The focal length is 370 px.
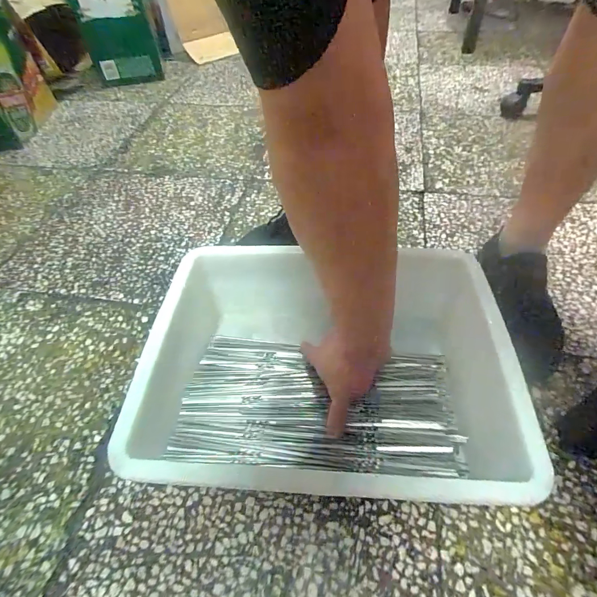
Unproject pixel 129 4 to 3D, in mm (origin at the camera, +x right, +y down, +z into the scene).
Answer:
(-535, -932, 1183)

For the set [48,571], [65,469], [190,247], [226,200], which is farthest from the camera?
[226,200]

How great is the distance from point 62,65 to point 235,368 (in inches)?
50.98

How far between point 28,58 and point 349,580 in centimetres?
151.9

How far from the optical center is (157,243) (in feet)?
2.459

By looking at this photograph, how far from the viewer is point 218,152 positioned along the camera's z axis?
980mm

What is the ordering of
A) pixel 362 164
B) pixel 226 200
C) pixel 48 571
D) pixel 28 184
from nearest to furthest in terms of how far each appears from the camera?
1. pixel 362 164
2. pixel 48 571
3. pixel 226 200
4. pixel 28 184

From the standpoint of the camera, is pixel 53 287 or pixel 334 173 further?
pixel 53 287

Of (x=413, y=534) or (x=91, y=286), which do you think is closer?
(x=413, y=534)

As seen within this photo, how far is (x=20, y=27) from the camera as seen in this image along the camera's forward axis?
111.7cm

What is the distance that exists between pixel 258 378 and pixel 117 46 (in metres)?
1.375

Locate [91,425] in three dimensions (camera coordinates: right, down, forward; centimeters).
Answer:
(-28.5, 17.4, 51.2)

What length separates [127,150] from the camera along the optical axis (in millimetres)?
1014

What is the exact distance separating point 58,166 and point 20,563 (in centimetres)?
91.2

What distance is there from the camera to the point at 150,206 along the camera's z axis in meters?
0.833

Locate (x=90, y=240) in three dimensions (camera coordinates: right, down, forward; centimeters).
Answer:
(-42.5, -11.8, 76.0)

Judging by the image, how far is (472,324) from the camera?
49.7 cm

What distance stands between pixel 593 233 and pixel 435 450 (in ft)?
1.927

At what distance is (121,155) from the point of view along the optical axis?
39.27 inches

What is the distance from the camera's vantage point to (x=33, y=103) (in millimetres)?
1096

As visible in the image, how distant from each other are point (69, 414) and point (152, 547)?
0.223 m

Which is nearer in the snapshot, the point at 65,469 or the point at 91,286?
the point at 65,469

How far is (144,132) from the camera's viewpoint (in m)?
1.066
